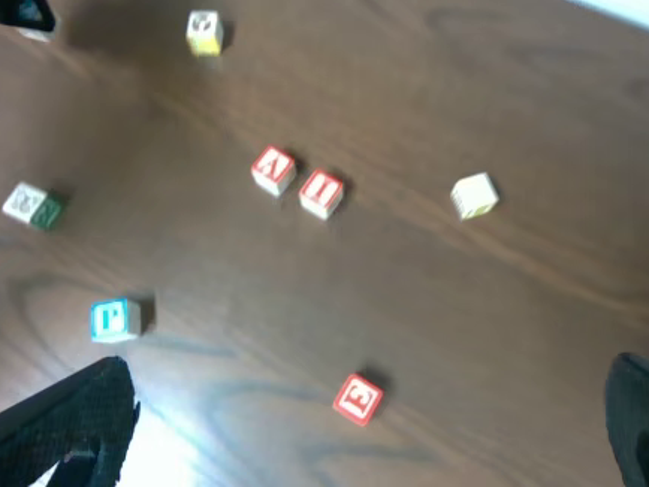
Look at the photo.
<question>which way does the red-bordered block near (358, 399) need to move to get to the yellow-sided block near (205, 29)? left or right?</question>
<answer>left</answer>
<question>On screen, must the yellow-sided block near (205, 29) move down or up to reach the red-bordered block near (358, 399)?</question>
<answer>down</answer>
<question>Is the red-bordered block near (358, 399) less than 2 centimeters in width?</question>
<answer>No.</answer>
